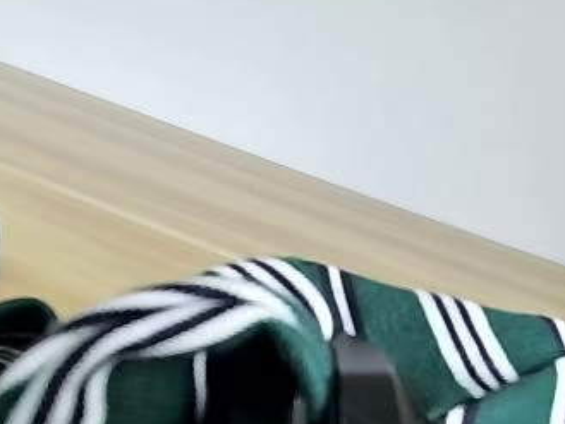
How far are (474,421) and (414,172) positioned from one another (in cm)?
52.9

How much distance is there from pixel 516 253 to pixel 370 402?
58.3 centimetres

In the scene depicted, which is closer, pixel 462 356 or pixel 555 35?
pixel 462 356

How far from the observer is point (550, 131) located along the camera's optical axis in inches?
22.94

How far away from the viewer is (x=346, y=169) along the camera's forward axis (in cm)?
62.1

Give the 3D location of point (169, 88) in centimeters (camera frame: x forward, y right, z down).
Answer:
(63.5, -13.2, -14.0)

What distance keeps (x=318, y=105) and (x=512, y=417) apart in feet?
1.763

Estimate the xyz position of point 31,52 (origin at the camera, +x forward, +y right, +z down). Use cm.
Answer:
(65.0, -29.6, -18.5)

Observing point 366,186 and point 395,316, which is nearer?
point 395,316

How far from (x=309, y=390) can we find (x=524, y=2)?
59.1cm

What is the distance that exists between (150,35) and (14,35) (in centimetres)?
16.8

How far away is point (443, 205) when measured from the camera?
610 millimetres

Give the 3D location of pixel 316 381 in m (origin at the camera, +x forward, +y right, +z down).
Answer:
(0.067, 0.005, 0.022)

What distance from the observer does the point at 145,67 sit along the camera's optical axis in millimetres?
633

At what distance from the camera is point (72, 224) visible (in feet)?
1.045

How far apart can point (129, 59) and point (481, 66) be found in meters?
0.385

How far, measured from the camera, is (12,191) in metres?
0.336

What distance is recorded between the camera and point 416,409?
0.218ft

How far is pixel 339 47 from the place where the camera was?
0.601 m

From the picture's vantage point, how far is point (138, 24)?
2.050 feet
